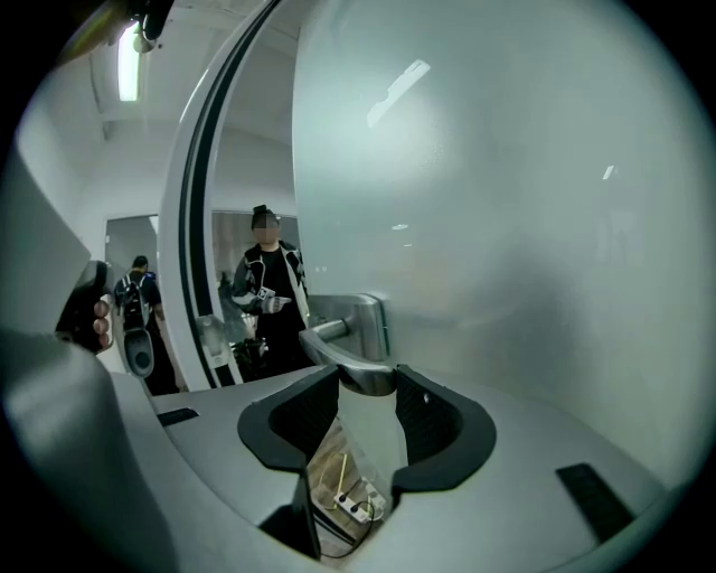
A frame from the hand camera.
1. Find out if pixel [242, 283] is farther than 110 cm from the camera
Nope
